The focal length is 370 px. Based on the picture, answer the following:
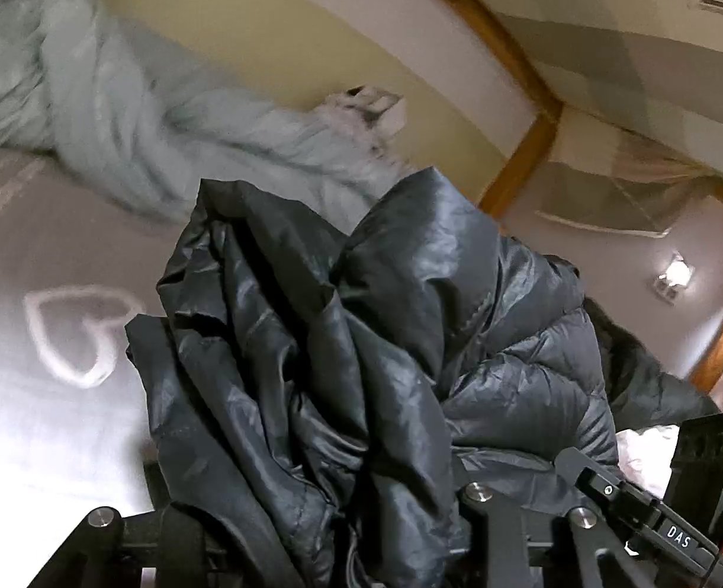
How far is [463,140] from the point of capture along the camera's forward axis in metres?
1.178

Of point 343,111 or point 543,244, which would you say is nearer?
point 343,111

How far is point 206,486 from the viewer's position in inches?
2.80

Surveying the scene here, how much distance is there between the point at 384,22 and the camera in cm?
84.0

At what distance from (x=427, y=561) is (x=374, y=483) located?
2.1cm

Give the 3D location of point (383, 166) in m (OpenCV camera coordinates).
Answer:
(0.047, -0.262, 0.718)

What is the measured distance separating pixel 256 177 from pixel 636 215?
41.59 inches

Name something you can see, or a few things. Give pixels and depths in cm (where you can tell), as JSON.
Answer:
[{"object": "pale blue duvet", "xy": [61, 92]}, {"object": "yellow wall", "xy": [293, 35], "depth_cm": 77.6}]

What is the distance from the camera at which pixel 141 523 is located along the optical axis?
0.061 metres

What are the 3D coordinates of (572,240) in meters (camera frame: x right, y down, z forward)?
(0.729, -0.200, 1.103)

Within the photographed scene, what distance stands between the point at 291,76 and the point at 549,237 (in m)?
0.985

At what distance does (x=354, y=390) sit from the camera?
0.077 m

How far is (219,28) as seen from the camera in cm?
68.5

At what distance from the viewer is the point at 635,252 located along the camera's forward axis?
0.914 m

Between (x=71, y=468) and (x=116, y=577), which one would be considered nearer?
(x=116, y=577)

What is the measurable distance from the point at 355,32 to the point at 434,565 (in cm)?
111.0

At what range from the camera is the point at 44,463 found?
13.1cm

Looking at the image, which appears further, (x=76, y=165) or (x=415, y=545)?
(x=76, y=165)
